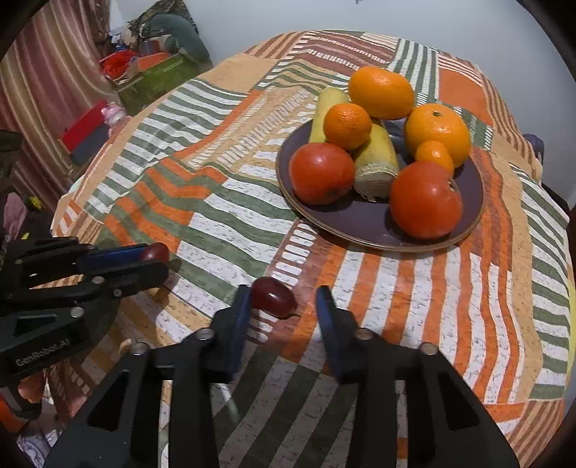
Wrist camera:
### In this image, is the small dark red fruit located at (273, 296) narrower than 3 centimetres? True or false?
true

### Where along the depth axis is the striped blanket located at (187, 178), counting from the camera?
around 22.1 centimetres

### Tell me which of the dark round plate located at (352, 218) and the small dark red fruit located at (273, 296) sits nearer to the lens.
the small dark red fruit

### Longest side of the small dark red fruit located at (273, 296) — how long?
around 2.8 centimetres

